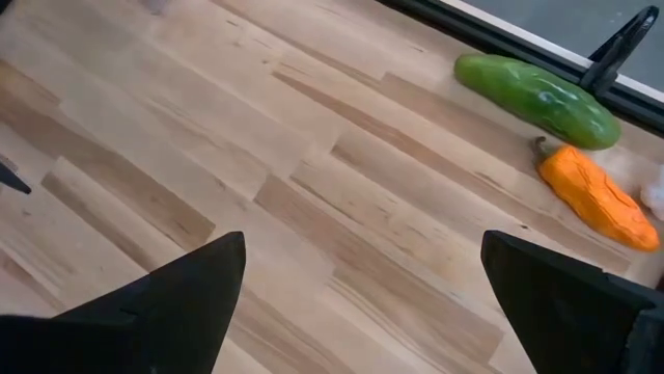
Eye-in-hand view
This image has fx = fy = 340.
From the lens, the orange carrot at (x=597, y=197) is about 29.8 centimeters away.
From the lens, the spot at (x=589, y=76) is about 32.2 centimeters away.
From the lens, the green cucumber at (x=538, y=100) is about 31.4 centimeters away.
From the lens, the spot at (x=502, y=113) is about 35.2 centimeters away.
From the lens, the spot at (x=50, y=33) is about 45.4 centimeters away.
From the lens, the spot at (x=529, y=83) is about 31.5 centimeters away.
